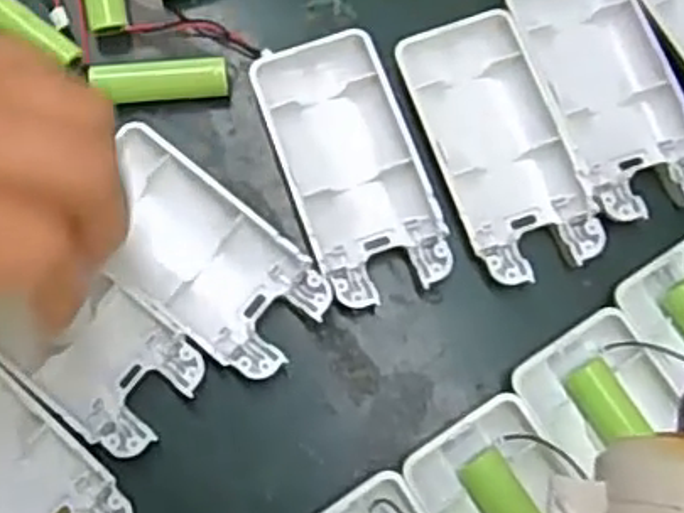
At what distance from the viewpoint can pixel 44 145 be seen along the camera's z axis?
0.258 metres

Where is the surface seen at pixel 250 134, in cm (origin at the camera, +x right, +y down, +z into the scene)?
(-3.4, -4.5, 34.9)

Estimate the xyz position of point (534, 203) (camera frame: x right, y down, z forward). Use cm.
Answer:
(6.7, -1.9, 33.9)

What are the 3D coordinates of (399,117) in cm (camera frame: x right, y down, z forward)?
(2.0, -5.0, 33.8)

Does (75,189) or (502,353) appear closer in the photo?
(75,189)

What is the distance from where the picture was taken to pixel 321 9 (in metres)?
0.356

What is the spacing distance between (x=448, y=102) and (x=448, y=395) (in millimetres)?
104

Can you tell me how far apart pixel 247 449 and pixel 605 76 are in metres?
0.184

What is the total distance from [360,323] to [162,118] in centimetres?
10.4

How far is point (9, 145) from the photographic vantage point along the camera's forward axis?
0.833 ft

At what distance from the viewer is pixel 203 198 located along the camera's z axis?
1.091 feet

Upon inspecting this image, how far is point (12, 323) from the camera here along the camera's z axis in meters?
0.326

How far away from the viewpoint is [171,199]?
336 millimetres

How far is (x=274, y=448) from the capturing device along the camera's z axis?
1.071 ft

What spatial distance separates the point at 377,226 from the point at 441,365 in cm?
5.2

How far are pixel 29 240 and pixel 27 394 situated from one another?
0.081 metres

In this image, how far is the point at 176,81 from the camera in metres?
0.339

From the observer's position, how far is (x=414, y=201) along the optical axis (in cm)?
33.4

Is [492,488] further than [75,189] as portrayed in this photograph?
Yes

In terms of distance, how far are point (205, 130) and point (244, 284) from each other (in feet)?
0.196
